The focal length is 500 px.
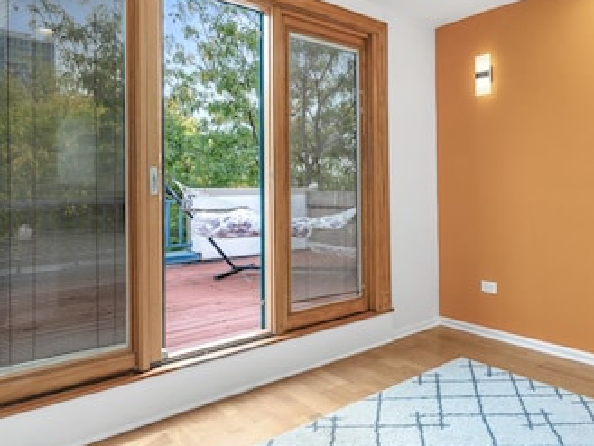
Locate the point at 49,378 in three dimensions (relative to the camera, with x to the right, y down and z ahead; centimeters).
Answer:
(-111, 70, 262)

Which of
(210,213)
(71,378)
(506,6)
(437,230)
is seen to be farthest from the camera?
(210,213)

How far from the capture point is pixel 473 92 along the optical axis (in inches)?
151

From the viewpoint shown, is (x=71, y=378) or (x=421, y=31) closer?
(x=71, y=378)

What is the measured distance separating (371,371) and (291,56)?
7.17ft

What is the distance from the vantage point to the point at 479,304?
3.93 m

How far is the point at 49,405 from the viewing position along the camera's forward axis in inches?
100

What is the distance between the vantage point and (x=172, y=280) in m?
6.22

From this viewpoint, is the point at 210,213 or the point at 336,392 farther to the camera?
the point at 210,213

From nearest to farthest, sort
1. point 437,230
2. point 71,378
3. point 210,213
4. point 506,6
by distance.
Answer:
point 71,378
point 506,6
point 437,230
point 210,213

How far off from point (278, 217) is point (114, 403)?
135cm

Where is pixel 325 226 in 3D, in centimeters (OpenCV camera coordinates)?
(24, 2, 371)

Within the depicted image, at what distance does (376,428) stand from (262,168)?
1.75m

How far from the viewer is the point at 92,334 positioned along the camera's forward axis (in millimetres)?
2771

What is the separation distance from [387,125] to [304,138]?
2.51 feet

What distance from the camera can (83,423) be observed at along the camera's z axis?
264 cm

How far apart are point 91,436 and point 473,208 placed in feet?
9.60

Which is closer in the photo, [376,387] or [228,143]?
[376,387]

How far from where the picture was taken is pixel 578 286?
10.5 feet

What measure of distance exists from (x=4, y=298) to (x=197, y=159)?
176 inches

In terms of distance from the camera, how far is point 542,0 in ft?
10.7

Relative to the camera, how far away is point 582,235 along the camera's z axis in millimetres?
3160

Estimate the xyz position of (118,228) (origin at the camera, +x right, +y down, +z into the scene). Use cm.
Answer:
(-89, 2, 281)
